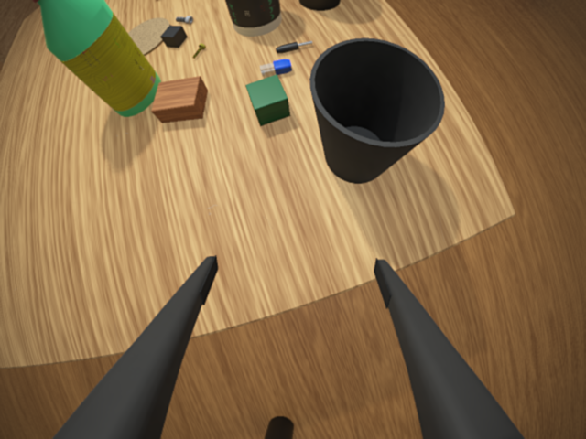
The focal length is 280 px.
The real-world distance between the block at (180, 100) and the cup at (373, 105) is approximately 18 cm.
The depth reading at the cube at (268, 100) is 24 cm.
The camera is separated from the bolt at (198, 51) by 29 cm.
